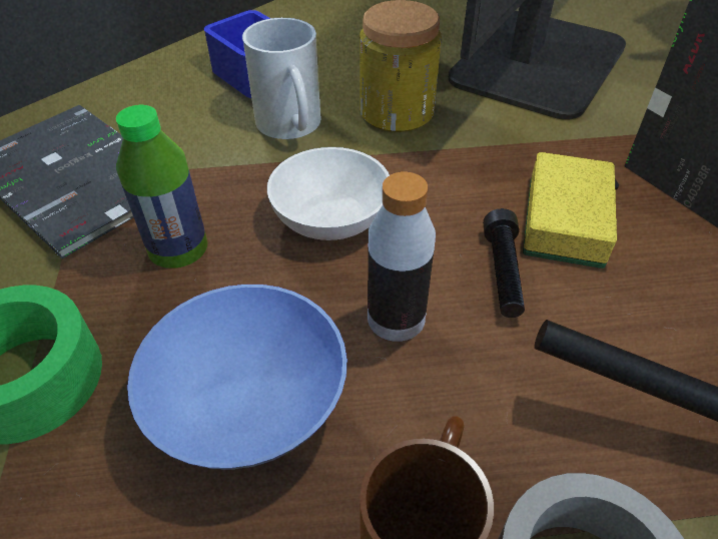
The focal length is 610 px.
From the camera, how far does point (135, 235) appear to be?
57.6cm

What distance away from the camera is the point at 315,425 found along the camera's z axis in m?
0.393

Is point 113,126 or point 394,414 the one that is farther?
point 113,126

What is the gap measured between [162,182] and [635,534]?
0.406m

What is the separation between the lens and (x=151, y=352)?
1.451 ft

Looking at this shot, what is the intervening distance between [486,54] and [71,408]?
0.628 meters

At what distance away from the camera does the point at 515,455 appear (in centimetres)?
42.5

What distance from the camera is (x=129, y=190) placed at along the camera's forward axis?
1.598 ft

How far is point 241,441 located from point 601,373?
249 millimetres

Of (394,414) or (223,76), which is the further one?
(223,76)

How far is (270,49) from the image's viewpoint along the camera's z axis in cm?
67.6

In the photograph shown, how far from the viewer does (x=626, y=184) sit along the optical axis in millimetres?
623

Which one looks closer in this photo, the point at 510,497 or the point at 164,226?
the point at 510,497

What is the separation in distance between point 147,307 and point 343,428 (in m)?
0.202

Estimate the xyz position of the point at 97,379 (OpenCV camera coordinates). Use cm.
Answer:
(-20.0, 8.4, 46.6)

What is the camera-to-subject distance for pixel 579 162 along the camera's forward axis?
59.0 centimetres

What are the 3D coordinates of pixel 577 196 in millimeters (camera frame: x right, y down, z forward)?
(197, -66, 556)
